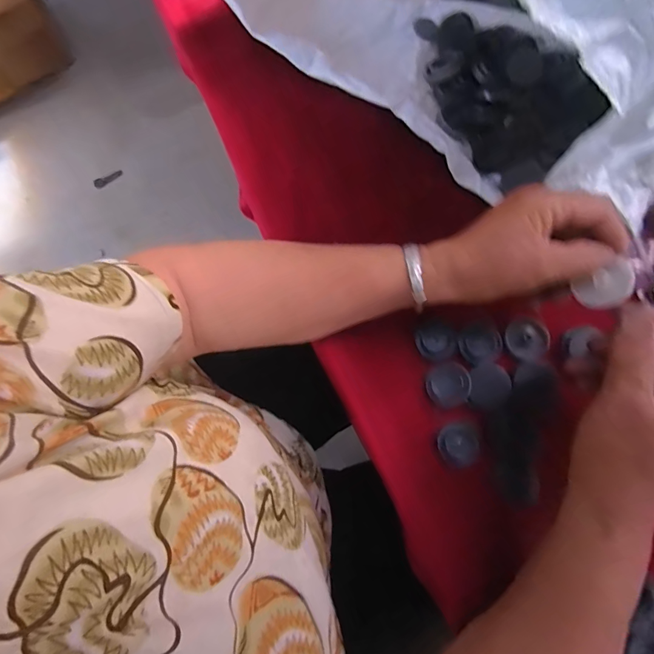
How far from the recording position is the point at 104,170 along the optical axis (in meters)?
1.30

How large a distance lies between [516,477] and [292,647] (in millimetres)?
193

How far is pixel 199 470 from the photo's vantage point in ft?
0.79

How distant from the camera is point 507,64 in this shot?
348 mm

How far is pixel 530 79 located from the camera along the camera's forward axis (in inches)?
13.88

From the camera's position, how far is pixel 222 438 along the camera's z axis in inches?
10.48

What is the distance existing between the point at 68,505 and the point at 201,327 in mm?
135

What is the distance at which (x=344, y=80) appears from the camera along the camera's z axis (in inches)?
14.09

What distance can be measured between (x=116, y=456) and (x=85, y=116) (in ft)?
5.17

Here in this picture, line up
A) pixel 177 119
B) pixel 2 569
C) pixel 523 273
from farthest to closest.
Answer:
pixel 177 119, pixel 523 273, pixel 2 569

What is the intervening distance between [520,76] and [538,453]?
32.9 cm

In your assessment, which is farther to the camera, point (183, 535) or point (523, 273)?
point (523, 273)

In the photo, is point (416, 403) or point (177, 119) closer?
point (416, 403)

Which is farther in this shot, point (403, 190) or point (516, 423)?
point (403, 190)

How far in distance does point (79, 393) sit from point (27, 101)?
1.73 metres

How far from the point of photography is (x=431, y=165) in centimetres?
34.9

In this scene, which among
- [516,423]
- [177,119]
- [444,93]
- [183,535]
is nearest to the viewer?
[183,535]

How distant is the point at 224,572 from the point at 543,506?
228 millimetres

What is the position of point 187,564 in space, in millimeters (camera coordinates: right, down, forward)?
(-75, 128, 208)

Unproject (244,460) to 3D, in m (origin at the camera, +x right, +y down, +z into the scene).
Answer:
(-0.058, 0.093, 0.270)

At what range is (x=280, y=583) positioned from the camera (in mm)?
255

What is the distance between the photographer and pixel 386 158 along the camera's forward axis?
0.35 m

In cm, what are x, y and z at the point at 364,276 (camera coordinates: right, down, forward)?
(2.5, -3.4, 25.9)
